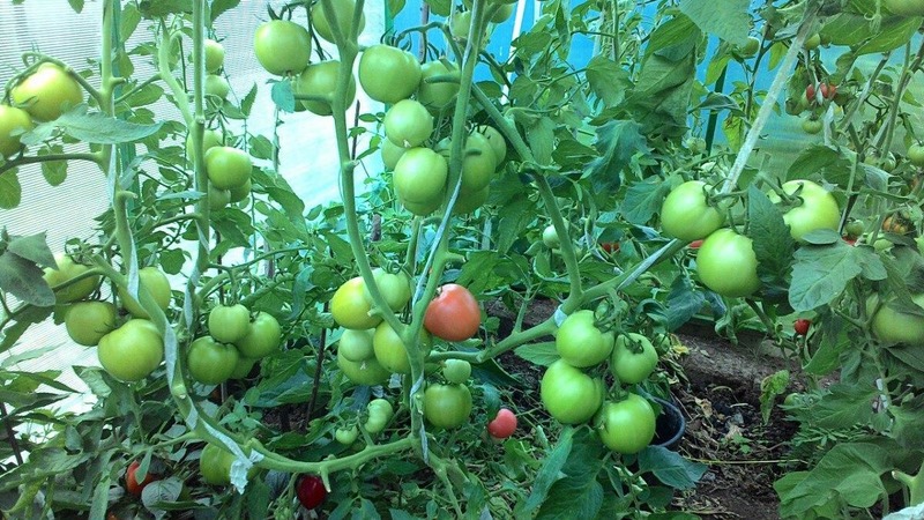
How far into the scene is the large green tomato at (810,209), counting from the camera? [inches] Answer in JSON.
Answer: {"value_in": 31.0}
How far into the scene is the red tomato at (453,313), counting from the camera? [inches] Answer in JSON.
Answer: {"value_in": 35.7}
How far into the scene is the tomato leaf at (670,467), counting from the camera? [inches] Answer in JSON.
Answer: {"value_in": 38.9}
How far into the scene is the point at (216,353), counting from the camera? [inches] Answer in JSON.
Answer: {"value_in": 37.6}
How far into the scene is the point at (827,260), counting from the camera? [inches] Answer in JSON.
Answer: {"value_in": 29.1}
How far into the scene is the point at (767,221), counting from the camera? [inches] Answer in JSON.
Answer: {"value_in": 29.6}
